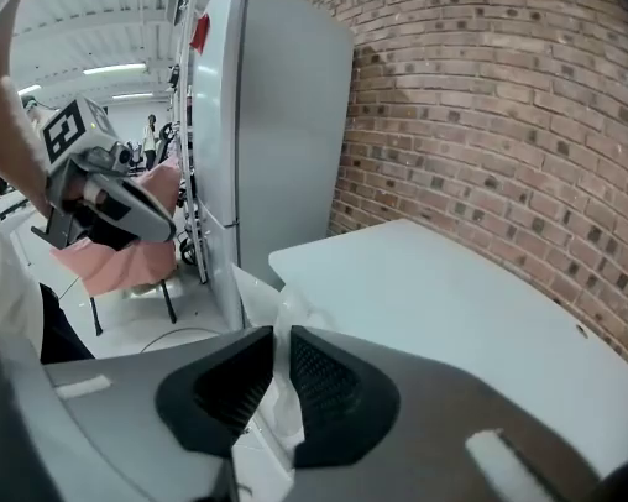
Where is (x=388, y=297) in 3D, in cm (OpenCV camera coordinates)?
(13.9, 8.6, 33.9)

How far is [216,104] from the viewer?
41.9 cm

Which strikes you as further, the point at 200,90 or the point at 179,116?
the point at 179,116

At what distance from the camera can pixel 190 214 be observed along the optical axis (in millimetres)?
960

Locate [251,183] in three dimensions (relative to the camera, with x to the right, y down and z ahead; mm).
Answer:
(-211, -233, 592)

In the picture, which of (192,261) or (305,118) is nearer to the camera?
(305,118)

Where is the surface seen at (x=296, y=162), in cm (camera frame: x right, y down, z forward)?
(-6.3, -34.1, 67.3)

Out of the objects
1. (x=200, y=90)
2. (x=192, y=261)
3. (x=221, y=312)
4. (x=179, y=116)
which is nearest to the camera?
(x=200, y=90)

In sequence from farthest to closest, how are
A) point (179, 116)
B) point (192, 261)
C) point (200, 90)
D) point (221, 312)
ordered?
point (192, 261) → point (221, 312) → point (179, 116) → point (200, 90)

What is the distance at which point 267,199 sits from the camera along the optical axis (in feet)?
2.19

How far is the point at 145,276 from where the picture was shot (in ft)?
2.33

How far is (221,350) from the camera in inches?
2.91

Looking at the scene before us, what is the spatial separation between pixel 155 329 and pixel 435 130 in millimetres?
1641

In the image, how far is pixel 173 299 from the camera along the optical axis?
103.1cm

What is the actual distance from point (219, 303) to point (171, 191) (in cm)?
71.1

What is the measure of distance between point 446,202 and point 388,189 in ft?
0.79

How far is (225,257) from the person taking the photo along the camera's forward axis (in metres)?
0.68

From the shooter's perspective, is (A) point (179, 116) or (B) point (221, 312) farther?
(B) point (221, 312)

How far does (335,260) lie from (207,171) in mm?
616

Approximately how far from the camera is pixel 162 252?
77.1 centimetres

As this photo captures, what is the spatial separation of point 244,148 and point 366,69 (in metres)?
0.69

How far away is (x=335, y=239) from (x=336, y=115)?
58.1 cm

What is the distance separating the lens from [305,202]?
2.650ft
